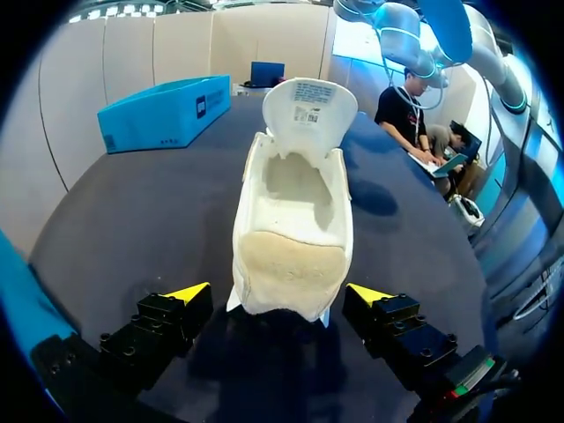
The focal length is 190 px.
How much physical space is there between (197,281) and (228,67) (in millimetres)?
2690

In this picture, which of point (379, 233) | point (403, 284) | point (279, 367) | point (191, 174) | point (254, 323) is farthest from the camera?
point (191, 174)

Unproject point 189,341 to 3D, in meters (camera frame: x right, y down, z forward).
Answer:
(-0.042, 0.057, 0.064)

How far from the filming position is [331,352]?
0.13m

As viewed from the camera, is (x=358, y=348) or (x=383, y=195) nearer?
(x=358, y=348)

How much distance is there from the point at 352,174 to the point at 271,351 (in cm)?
32.5

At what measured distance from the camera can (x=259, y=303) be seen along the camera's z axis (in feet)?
0.31

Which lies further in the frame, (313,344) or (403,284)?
(403,284)

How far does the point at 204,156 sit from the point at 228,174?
3.50 inches

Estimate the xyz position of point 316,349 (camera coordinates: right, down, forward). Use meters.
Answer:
(0.033, 0.120, 0.134)

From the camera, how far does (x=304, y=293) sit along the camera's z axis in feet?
0.30

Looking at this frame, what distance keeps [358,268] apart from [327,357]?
108mm

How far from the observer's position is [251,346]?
5.21 inches

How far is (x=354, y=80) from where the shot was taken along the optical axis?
150.4 centimetres

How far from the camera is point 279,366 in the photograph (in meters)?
0.12

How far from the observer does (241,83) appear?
6.455ft

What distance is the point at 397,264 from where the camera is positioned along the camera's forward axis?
0.669ft

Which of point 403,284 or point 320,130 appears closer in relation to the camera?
point 320,130

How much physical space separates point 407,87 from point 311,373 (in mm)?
1576

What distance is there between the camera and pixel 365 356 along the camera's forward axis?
0.13 m

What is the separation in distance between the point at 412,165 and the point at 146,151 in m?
0.73

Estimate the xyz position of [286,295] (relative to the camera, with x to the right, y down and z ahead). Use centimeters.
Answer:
(0.4, 4.2, 9.3)

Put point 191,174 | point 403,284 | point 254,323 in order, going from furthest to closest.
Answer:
point 191,174 > point 403,284 > point 254,323
